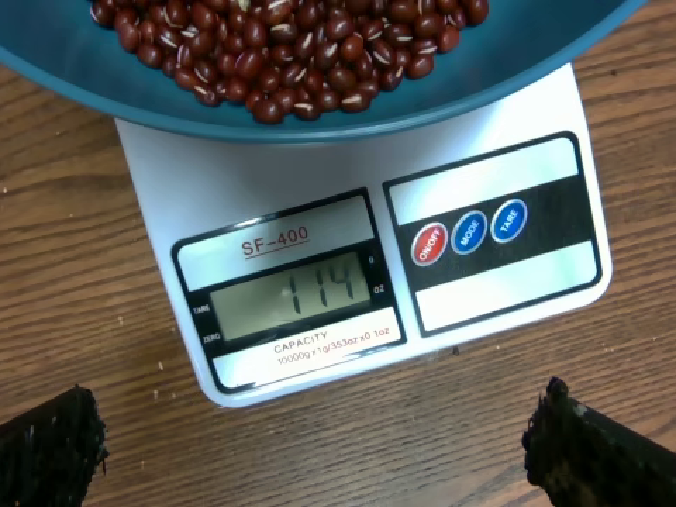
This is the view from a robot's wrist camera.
Identify whether the white scale located at [359, 252] is left or right of the gripper in the image. -> To bring the tool in line with the white scale located at [359, 252], nudge it right.
How much further along its pointing direction must the tool tip go to reach the level of the white scale located at [359, 252], in millimetres? -> Moving straight along its axis, the tool tip reaches the level of the white scale located at [359, 252] after 70 mm.
